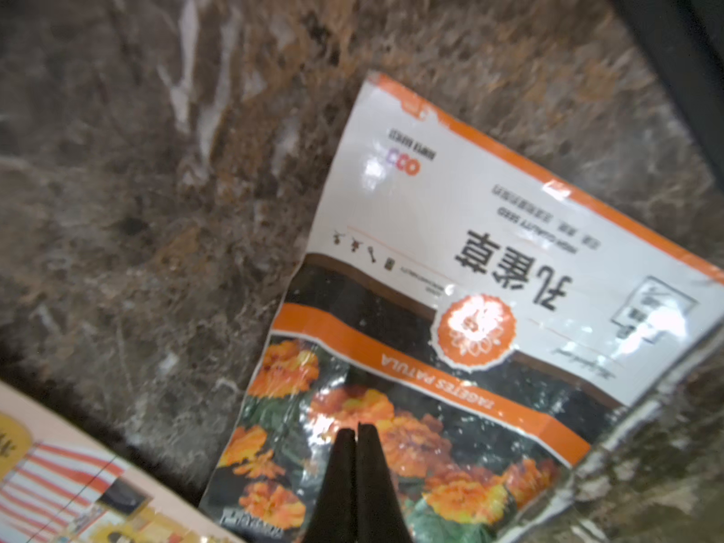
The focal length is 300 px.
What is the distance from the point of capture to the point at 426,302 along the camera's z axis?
9.0 cm

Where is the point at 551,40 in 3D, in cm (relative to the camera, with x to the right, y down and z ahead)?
(4.4, -5.0, 7.1)

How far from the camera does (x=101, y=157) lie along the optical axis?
8.1 cm

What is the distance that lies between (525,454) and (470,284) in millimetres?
67

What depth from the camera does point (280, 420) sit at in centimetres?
10.7

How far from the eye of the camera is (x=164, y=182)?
0.271ft

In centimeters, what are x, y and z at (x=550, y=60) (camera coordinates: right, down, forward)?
(4.5, -4.6, 7.2)

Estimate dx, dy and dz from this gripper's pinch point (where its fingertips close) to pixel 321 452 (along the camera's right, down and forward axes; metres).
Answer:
(-0.014, 0.012, 0.016)

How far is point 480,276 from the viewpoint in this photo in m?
0.087

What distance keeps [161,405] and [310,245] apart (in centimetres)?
8.2

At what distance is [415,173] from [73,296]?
11.2 centimetres

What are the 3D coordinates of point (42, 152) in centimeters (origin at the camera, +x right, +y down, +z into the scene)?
(-8.7, -3.0, 8.0)

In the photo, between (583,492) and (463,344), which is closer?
(463,344)

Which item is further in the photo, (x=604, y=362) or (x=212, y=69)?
(x=604, y=362)

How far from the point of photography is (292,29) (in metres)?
0.070

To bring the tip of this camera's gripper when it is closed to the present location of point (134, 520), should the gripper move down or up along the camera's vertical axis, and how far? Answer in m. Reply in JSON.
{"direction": "down", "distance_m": 0.048}

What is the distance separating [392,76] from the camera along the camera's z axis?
0.241 feet

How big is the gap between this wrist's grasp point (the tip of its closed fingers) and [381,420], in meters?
0.013

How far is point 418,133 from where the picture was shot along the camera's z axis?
7.6 cm

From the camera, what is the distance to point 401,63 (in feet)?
0.238

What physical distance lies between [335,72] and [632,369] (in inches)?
4.62

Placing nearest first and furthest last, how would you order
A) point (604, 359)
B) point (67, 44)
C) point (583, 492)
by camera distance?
point (67, 44), point (604, 359), point (583, 492)

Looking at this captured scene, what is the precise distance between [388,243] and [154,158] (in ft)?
0.219

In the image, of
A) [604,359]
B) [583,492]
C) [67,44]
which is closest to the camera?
[67,44]

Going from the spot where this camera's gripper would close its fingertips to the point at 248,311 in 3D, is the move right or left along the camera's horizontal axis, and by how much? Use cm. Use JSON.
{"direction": "left", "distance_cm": 3.5}

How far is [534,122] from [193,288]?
10.5cm
